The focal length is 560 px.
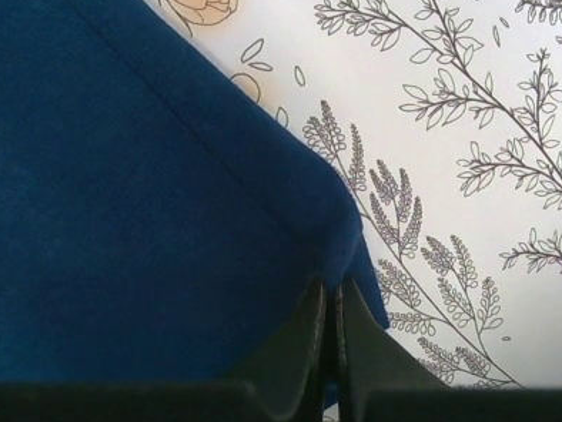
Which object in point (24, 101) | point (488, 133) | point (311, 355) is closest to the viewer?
point (311, 355)

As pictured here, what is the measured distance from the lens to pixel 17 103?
0.133 m

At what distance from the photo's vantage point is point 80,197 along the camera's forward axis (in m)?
0.139

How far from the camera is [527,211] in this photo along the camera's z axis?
16.3cm

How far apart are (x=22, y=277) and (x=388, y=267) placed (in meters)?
0.094

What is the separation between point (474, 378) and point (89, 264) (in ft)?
0.381

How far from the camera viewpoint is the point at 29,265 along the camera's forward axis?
0.457 ft

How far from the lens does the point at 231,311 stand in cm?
14.9

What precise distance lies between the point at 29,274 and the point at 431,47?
11.8 cm

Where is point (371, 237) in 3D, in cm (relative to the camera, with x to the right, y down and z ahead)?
(2.5, 0.7, 15.5)

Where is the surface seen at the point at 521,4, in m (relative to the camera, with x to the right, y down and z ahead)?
(0.068, -0.059, 0.154)

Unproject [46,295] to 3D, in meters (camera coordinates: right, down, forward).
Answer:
(-0.056, 0.021, 0.141)

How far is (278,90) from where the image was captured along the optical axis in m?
0.145

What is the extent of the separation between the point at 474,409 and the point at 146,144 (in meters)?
0.119

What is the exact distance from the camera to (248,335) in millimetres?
151

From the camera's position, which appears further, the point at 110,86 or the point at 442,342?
the point at 442,342

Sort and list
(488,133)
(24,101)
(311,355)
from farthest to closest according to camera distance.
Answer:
(488,133)
(24,101)
(311,355)

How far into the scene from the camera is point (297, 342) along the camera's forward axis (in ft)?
0.320

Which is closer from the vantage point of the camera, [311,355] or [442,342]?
[311,355]

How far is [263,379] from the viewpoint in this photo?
0.081 meters

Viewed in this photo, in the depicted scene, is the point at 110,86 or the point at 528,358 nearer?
the point at 110,86

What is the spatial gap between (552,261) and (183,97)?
12.0 centimetres
